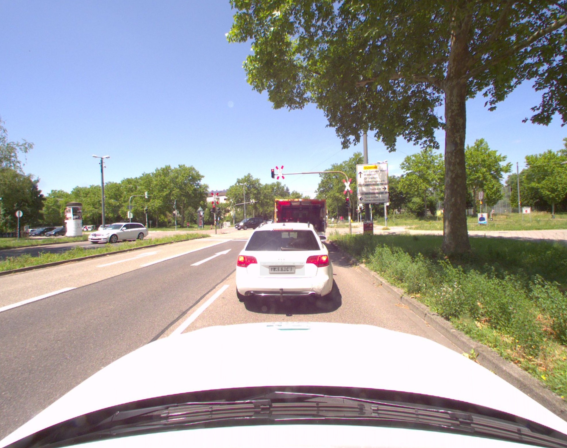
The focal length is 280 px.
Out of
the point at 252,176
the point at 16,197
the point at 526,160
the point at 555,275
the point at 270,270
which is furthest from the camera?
the point at 252,176

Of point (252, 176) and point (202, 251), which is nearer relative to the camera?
point (202, 251)

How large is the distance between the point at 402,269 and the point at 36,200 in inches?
1833

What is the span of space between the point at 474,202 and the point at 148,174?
7810 centimetres

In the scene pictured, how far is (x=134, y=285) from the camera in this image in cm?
666

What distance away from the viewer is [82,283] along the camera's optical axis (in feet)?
22.8

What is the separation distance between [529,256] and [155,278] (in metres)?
9.88

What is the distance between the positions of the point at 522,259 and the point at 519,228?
56.6 ft

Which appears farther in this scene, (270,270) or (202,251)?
(202,251)

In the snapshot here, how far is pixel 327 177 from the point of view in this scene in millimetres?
68958

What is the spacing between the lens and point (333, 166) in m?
69.8

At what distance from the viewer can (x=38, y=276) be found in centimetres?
814

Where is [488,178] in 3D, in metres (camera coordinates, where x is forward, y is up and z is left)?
(47.44, 7.71, -35.29)

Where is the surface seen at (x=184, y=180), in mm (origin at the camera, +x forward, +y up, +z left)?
(66722, 10345, 23923)

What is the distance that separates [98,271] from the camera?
8.73 metres

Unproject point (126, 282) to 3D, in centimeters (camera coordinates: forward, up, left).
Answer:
(687, -141, 385)

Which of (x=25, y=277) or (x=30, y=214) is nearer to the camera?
(x=25, y=277)

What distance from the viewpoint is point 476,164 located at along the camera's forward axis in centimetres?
5156

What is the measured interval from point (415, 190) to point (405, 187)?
13.3 ft

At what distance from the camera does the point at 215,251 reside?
13.6 meters

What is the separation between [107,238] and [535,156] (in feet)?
214

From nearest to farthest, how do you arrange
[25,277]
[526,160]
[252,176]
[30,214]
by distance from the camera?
[25,277]
[30,214]
[526,160]
[252,176]

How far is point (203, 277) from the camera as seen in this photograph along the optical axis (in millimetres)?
7315
